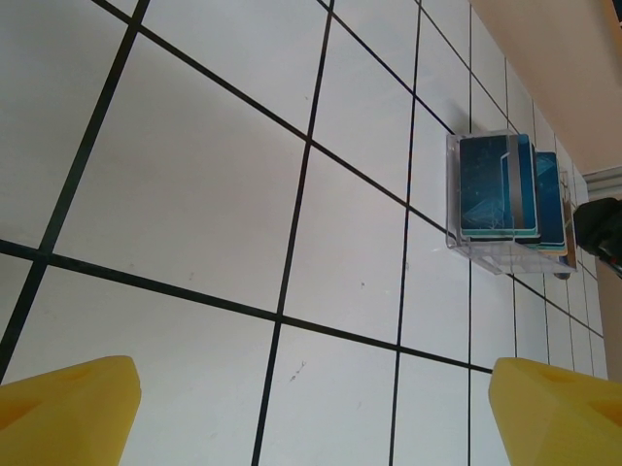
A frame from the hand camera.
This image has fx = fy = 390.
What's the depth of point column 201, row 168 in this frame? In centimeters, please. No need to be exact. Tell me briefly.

Roughly 17 centimeters.

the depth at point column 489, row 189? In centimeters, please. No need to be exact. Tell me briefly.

31 centimeters from the camera.

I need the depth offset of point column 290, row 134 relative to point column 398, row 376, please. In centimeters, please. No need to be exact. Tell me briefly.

Something like -3 centimeters.

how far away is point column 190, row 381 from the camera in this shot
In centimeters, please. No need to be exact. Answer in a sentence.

I'd say 15 centimeters.

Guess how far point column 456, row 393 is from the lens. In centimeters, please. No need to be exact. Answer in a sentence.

Point column 456, row 393 sits about 29 centimeters away.

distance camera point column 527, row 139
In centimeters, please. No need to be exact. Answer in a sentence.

Point column 527, row 139 sits about 32 centimeters away.

